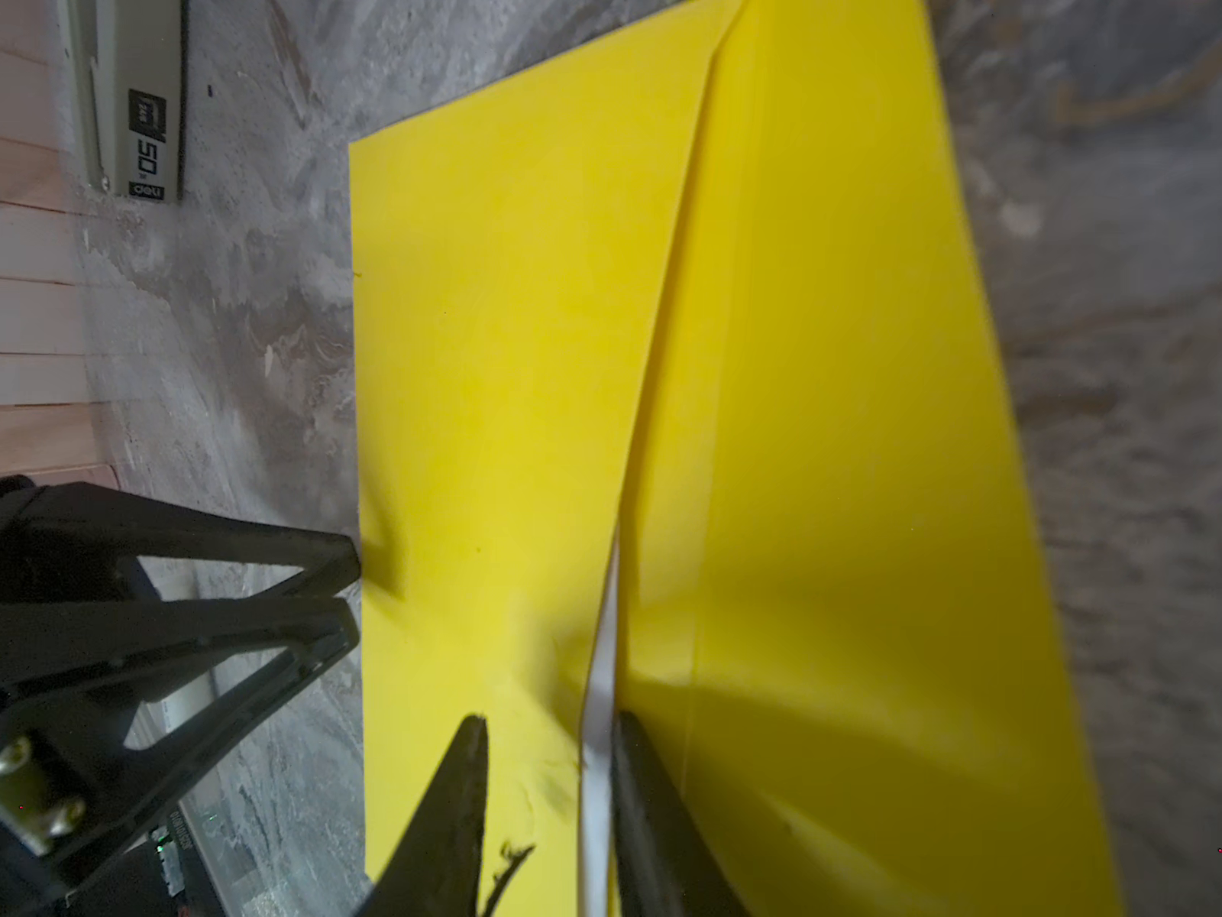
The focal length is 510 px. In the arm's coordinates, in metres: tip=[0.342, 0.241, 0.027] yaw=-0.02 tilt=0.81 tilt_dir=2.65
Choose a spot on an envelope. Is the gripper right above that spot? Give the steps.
Envelope: pixel (676, 332)
Going straight down, the gripper lands at: (573, 717)
Gap right in the image ≈ 0.020 m
Gap up in the image ≈ 0.068 m
Image right, in the arm's axes = (cos(yaw), sin(yaw)) = (cos(-0.02), sin(-0.02)) = (1.000, -0.020)
Image up, in the arm's axes = (-sin(yaw), cos(yaw)) = (0.020, 1.000)
Move = gap right · image right + gap up · image up = 0.020 · (1.000, -0.020) + 0.068 · (0.020, 1.000) = (0.021, 0.068) m
Target = tip + move = (0.342, 0.241) + (0.021, 0.068) = (0.363, 0.309) m
Length of the move = √(0.021² + 0.068²) = 0.071 m
Lined up (within 0.02 m)? 0.071 ≥ 0.02, so no
